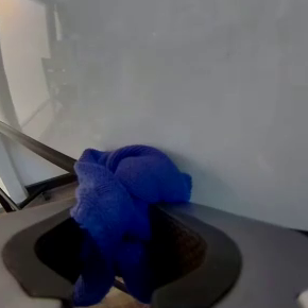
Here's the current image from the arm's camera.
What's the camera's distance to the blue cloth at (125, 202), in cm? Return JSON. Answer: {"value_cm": 8.7}
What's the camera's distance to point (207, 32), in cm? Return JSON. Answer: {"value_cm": 5.4}
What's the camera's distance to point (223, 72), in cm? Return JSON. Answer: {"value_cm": 6.3}
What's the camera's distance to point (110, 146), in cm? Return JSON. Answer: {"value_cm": 11.5}
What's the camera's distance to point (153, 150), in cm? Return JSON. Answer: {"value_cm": 10.6}
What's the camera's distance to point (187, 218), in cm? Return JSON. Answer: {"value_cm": 8.4}
